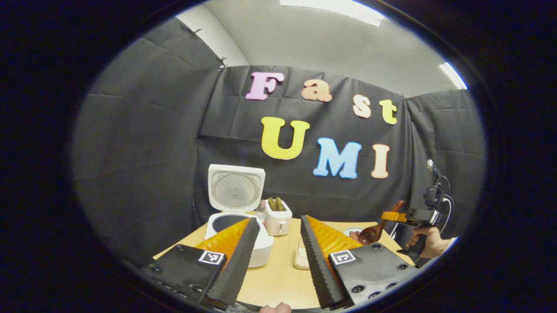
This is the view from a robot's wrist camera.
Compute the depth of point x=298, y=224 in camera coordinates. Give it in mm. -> roughly 822 mm
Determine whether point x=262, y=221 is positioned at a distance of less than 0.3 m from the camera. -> no
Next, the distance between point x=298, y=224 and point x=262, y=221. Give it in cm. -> roughly 27.8 cm
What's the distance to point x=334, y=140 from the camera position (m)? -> roughly 0.997 m
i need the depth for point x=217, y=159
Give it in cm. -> roughly 101.4 cm
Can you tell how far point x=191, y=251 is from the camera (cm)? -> roughly 5.9 cm
